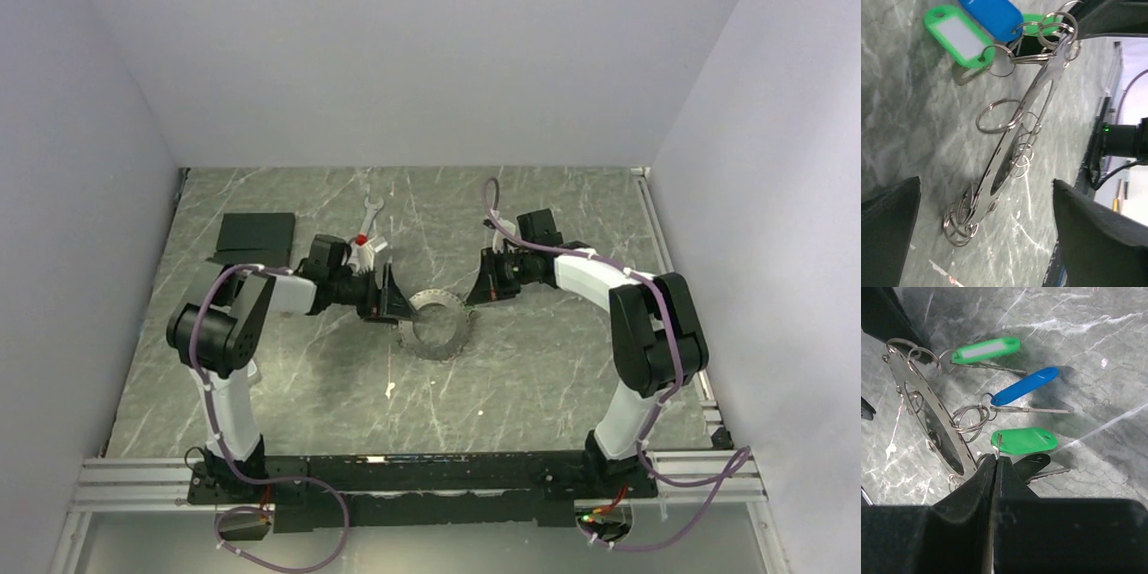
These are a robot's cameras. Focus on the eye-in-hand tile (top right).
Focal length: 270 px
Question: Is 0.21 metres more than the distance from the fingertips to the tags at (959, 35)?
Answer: yes

